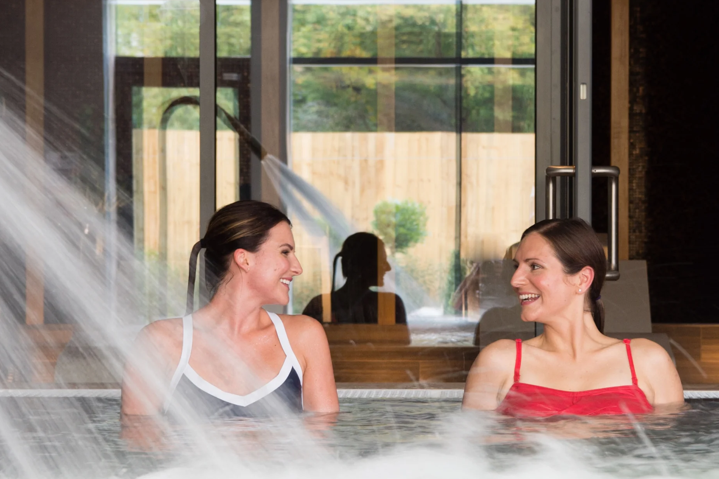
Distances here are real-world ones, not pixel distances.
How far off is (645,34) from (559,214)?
584 centimetres

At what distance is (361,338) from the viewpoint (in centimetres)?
508

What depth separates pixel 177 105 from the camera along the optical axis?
4888mm

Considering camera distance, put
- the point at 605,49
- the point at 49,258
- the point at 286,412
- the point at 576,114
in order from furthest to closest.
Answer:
the point at 605,49 > the point at 49,258 > the point at 576,114 > the point at 286,412

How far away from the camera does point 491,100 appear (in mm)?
4866

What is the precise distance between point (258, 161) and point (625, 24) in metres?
3.72

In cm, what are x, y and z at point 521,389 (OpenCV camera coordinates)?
(39, 36, 326)

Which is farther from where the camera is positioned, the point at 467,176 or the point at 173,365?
the point at 467,176

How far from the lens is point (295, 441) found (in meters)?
2.73

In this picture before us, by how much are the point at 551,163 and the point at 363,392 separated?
5.97 ft

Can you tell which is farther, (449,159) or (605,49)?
(605,49)

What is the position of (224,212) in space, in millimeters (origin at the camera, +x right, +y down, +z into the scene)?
(-320, -64, 3254)

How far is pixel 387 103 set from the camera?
493cm

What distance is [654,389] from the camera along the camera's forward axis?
3.18 meters

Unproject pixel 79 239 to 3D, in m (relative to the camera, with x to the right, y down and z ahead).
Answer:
(-1.03, 0.00, 5.05)

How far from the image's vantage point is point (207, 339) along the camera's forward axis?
3.14 metres

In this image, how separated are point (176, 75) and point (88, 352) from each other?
1133 millimetres

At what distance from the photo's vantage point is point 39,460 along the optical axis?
2.56 m

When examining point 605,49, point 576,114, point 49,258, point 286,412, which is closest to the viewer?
point 286,412

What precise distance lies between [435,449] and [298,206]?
247 cm

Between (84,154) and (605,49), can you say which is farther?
(605,49)

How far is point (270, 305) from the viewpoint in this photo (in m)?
4.98

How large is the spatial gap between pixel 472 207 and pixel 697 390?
1807 mm
